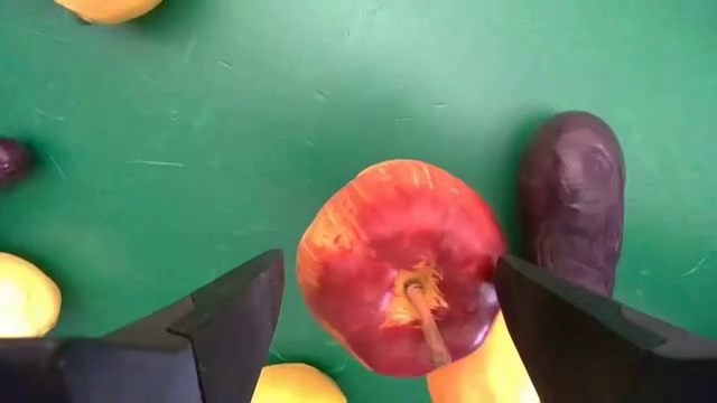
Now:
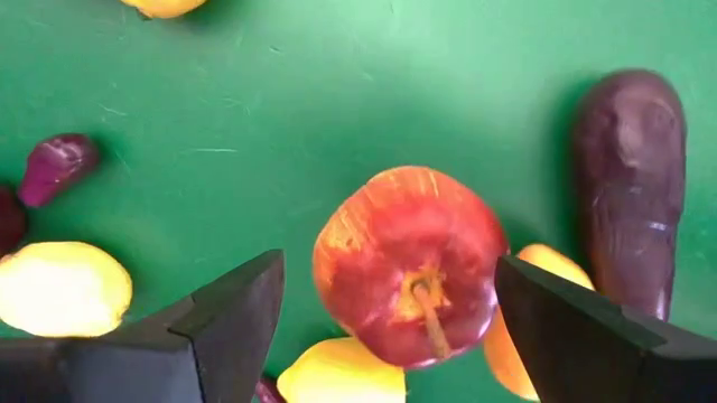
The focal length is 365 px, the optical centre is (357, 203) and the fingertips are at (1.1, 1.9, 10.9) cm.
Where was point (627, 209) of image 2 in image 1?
[568, 249]
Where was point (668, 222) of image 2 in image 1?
[606, 264]
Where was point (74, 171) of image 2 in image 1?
[1, 177]
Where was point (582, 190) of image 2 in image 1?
[526, 230]
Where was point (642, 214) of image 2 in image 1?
[582, 254]
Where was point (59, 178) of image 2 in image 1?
out of view
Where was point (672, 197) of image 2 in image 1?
[611, 240]
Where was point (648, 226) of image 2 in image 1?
[587, 267]
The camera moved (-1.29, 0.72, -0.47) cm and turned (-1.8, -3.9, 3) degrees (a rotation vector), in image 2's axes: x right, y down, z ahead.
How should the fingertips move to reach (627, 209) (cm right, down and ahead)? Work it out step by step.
Same point in image 1: (568, 249)
Lens distortion: small, but there's too little parallax to triangulate reliably
Estimated depth ≈ 14.8 cm
Right of the camera ≈ 11.1 cm
Down from the camera ≈ 0.3 cm
Offset = (right, down, depth) - fingertips = (11.1, 0.3, 14.8) - (1.1, 1.9, 10.9) = (10.0, -1.6, 3.9) cm
Between the fingers? no
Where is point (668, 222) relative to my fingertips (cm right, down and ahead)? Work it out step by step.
Same point in image 1: (606, 264)
Lens distortion: small
Corrected for the turn = (606, 264) rotated by (1.8, 3.9, -3) degrees = (646, 241)
Parallax in x = 646 - 668 = -22 px
Pixels from centre = 646 - 357 = 289 px
Depth = (focal length × move right - pixels from centre × move ahead) / parallax = (365 × (-1.29) - 289 × (-0.47)) / (-22) = (-470.85 - (-135.83)) / (-22) = -335.02 / (-22) = 15.2 cm
Right of the camera = (x - centre x) × depth / focal length = (668 - 357) × 15.2 / 365 = 13.0 cm
Down from the camera = (y - centre y) × depth / focal length = (222 - 203) × 15.2 / 365 = 0.8 cm
Offset = (right, down, depth) - fingertips = (13.0, 0.8, 15.2) - (1.1, 1.9, 10.9) = (11.9, -1.1, 4.3) cm
Between the fingers? no
